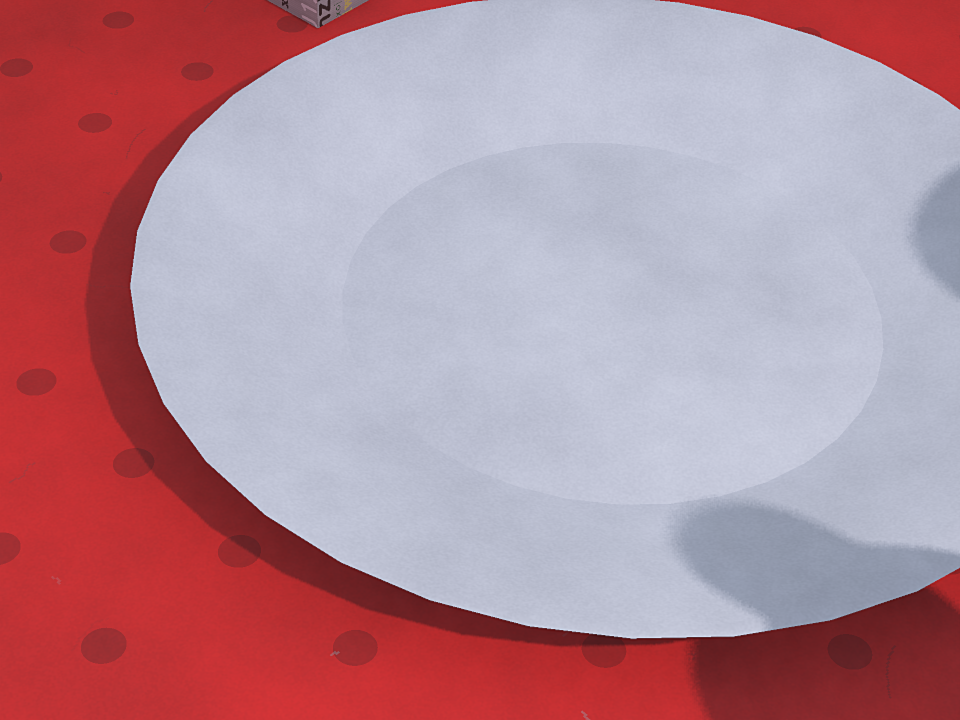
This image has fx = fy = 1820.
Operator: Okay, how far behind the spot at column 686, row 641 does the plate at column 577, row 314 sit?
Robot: about 6.9 cm
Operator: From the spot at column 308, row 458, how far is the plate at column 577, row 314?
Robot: about 8.8 cm
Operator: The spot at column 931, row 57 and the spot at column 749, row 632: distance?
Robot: about 25.3 cm
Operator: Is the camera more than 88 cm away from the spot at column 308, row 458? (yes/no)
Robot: no
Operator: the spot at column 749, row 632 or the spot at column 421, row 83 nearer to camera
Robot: the spot at column 749, row 632
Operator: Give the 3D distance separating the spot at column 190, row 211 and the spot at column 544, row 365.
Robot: about 9.8 cm
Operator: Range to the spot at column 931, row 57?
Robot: about 55.4 cm
